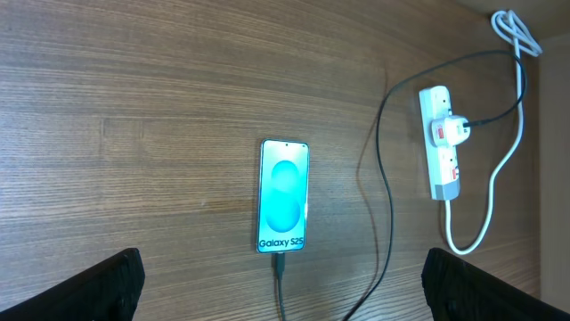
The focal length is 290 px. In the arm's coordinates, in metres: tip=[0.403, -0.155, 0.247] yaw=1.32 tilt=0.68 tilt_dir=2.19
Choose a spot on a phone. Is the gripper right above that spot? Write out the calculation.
Phone: at (283, 164)
Going straight down, the gripper lands at: (177, 199)
Gap right in the picture ≈ 0.130 m
Gap up in the picture ≈ 0.042 m
Picture right, in the arm's axes = (cos(yaw), sin(yaw)) = (cos(1.32), sin(1.32)) = (0.248, 0.969)
Picture up, in the arm's axes = (-sin(yaw), cos(yaw)) = (-0.969, 0.248)
Move = gap right × picture right + gap up × picture up = 0.130 × (0.248, 0.969) + 0.042 × (-0.969, 0.248) = (-0.008, 0.136) m
New position = tip + move = (0.403, -0.155) + (-0.008, 0.136) = (0.395, -0.019) m
Length of the move = √((-0.008)² + 0.136²) = 0.136 m
Lined up (within 0.02 m)? 0.136 ≥ 0.02, so no
